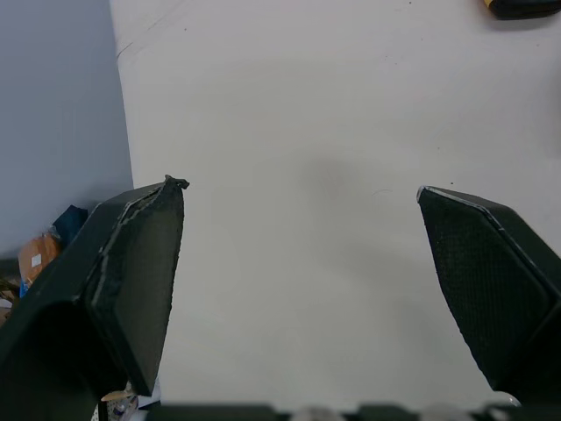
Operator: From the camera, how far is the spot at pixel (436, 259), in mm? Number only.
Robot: 92
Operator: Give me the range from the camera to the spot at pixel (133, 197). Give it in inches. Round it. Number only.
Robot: 3
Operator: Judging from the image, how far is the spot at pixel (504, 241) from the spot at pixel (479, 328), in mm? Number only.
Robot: 21
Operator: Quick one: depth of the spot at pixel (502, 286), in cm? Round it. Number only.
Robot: 7
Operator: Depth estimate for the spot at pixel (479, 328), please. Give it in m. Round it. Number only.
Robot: 0.07
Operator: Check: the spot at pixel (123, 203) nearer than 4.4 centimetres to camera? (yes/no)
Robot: no
